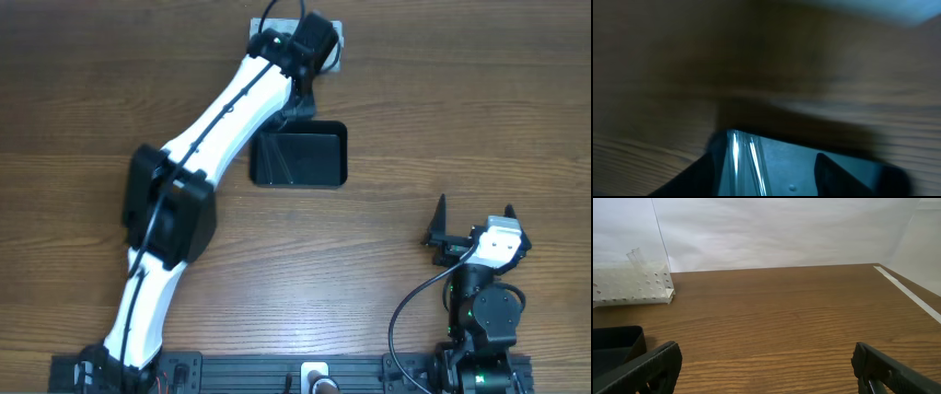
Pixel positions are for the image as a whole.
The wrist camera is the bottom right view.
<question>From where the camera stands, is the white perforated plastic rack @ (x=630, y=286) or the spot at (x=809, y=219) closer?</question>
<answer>the white perforated plastic rack @ (x=630, y=286)</answer>
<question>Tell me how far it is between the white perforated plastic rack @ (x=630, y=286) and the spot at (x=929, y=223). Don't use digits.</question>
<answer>eighty-nine centimetres</answer>
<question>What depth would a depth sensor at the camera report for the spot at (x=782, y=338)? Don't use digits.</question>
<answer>thirty-five centimetres</answer>
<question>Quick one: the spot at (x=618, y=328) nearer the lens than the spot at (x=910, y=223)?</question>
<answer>yes</answer>
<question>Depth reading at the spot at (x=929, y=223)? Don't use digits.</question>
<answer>fifty-eight centimetres</answer>
